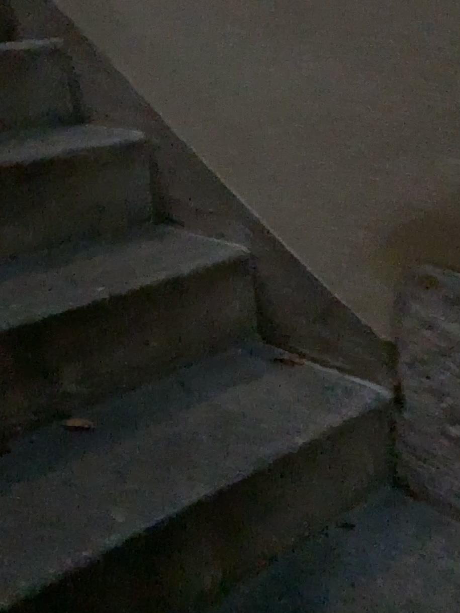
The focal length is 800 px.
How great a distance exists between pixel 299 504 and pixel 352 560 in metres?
0.11

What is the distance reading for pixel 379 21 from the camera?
111 centimetres

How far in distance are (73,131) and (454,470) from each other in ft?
3.26

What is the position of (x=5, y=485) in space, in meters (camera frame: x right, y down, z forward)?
(-0.31, 0.24, 1.09)

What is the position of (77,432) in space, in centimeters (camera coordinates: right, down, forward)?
(-23, 19, 122)

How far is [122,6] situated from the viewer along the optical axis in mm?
1586

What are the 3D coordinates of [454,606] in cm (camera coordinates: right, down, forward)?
(30, 40, 108)

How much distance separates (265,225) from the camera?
1405 millimetres

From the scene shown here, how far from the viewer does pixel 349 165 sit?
1.23 meters

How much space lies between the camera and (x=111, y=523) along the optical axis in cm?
100

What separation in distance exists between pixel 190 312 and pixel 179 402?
181mm

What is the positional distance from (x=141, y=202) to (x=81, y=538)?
83 centimetres

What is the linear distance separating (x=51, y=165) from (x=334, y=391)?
2.28ft

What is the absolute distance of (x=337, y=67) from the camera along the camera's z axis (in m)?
1.19

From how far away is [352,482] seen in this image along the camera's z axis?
4.22 ft

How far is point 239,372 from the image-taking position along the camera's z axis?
1.39 m

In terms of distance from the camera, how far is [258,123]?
1354 millimetres

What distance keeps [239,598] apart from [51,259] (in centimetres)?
71
